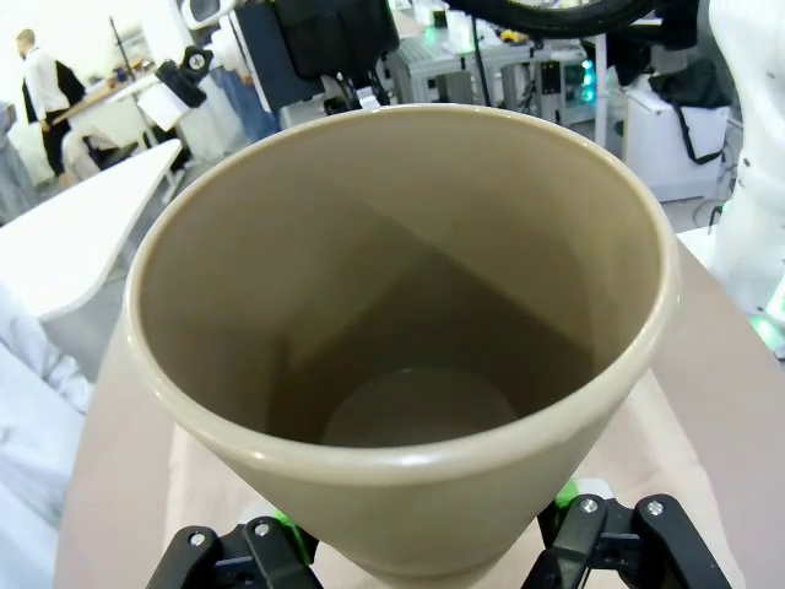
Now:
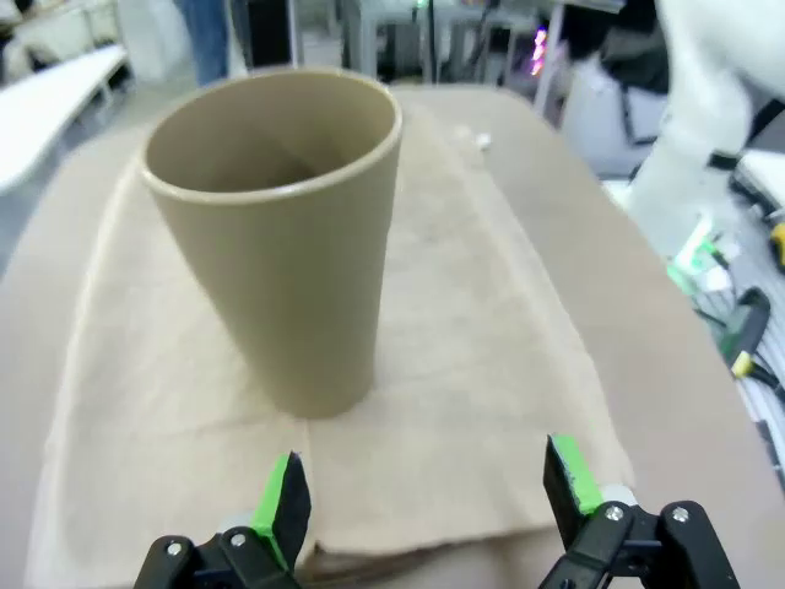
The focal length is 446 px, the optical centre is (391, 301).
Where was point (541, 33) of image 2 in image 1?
[588, 61]
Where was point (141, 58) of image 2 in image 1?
[199, 139]
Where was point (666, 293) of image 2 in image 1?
[767, 379]
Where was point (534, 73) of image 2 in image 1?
[587, 102]
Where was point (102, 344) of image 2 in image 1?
[206, 501]
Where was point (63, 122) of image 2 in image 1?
[127, 230]
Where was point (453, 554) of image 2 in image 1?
out of view
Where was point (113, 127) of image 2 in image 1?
hidden
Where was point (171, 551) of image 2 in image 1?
on the gripper
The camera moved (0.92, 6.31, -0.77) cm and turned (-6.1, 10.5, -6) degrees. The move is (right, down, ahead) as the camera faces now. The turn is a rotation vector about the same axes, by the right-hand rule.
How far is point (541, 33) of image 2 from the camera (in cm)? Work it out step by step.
Match in image 1: (588, 61)
Lens distortion: too large to triangulate
Depth ≈ 224.4 cm
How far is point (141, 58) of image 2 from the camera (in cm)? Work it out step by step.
Match in image 1: (199, 139)
Lens distortion: too large to triangulate
Depth ≈ 251.6 cm
